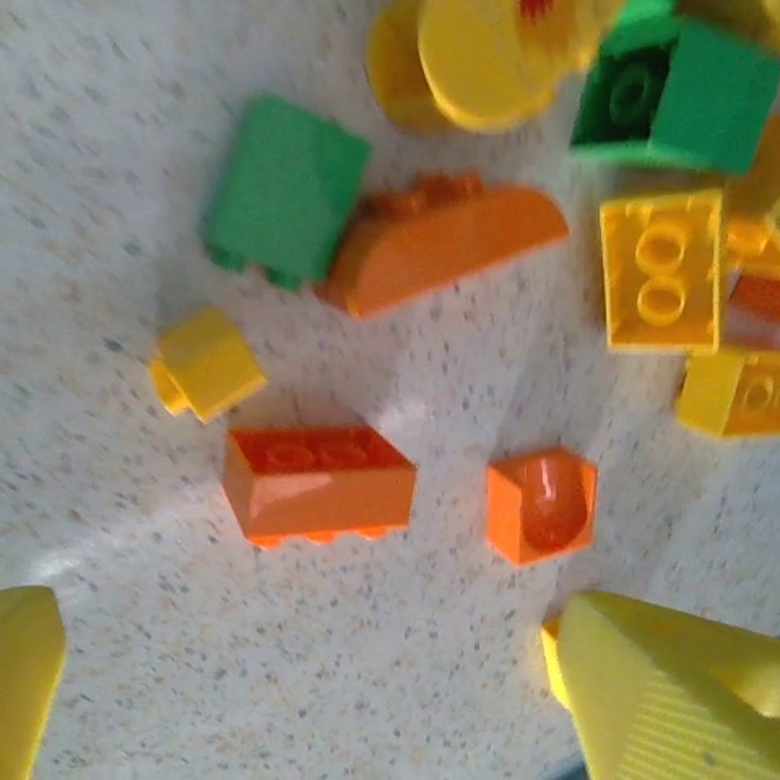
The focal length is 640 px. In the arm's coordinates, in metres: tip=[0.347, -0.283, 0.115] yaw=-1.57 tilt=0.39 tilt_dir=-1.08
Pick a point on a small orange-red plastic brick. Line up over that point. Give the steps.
Small orange-red plastic brick: pixel (317, 483)
Spot straight below the gripper: (192, 415)
Gap right in the picture ≈ 0.026 m
Gap up in the picture ≈ -0.012 m
Picture right, in the arm's axes = (cos(yaw), sin(yaw)) = (cos(-1.57), sin(-1.57)) = (0.001, -1.000)
Picture up, in the arm's axes = (-sin(yaw), cos(yaw)) = (1.000, 0.001)
Move = gap right · picture right + gap up · picture up = 0.026 · (0.001, -1.000) + (-0.012) · (1.000, 0.001) = (-0.012, -0.026) m
Goal = tip + move = (0.347, -0.283) + (-0.012, -0.026) = (0.335, -0.309) m
Length of the move = √((-0.012)² + (-0.026)²) = 0.029 m
Already lined up (within 0.02 m)? 0.029 ≥ 0.02, so no
